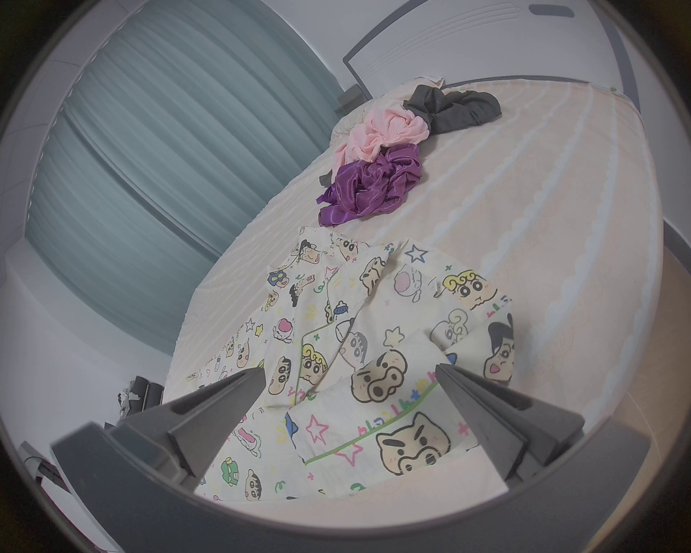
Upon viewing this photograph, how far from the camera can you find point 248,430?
0.19 m

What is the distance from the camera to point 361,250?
0.26 m

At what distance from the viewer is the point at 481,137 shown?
0.26 metres

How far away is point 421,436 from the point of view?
100 mm

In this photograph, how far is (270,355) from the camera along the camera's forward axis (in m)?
0.26

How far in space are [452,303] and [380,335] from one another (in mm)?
76

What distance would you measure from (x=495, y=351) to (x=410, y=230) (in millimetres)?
180

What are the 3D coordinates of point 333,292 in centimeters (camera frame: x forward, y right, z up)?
(23.9, -1.5, -2.0)

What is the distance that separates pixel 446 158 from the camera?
28.7 cm

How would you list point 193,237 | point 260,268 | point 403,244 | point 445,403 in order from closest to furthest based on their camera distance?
point 445,403 < point 403,244 < point 260,268 < point 193,237

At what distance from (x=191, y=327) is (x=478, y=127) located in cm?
124.3

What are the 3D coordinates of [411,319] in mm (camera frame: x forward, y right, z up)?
(173, 64, -41)

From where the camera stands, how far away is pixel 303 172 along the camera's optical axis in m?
1.01

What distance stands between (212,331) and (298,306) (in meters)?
0.42

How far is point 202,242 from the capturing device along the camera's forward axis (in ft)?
4.36

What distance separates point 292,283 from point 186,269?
5.570ft

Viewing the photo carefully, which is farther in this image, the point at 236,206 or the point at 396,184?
the point at 236,206

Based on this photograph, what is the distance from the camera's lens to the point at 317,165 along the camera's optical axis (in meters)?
0.88

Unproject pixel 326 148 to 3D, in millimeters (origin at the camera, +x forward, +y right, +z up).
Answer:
(1348, -151, 1055)

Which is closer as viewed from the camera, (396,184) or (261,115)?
(396,184)

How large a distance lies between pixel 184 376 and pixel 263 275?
493 mm

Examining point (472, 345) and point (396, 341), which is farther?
point (396, 341)

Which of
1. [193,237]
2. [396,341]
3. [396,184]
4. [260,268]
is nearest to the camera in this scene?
[396,341]
